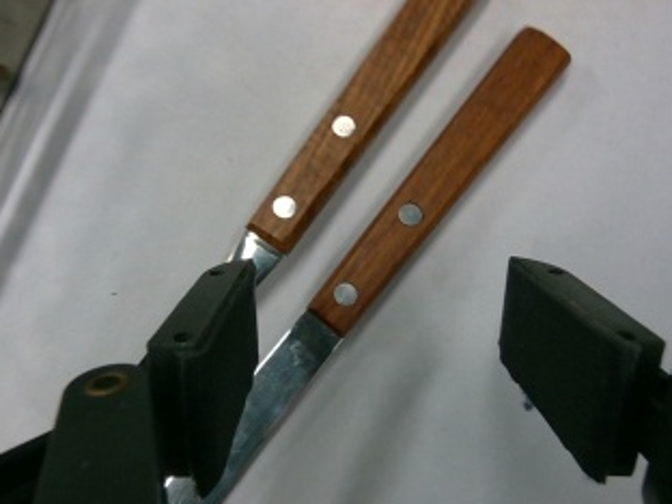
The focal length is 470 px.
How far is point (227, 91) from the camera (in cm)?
14.0
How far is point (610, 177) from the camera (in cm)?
12.6
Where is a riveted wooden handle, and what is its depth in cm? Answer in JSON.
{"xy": [535, 59], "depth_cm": 12.2}
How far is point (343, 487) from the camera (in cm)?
12.5
